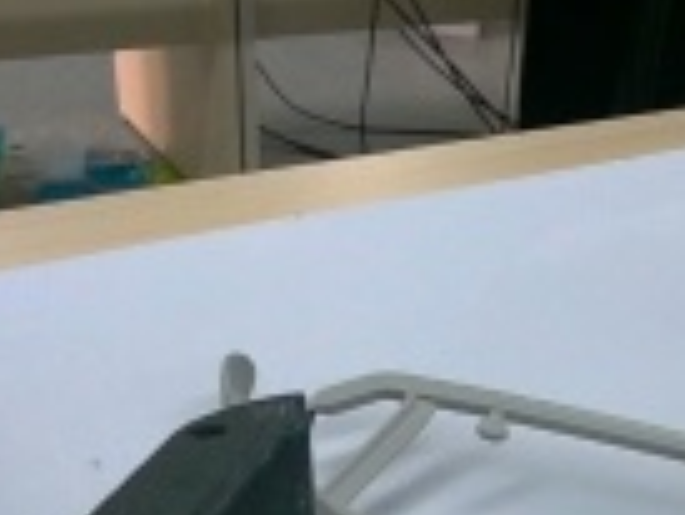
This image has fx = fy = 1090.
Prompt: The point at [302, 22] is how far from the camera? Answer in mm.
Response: 1839

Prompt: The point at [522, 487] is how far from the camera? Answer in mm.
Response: 350

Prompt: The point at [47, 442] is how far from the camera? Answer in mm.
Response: 374

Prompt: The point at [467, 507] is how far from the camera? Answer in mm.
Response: 342

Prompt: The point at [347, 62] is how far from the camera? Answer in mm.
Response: 1987

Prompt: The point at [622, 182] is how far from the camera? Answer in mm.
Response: 575

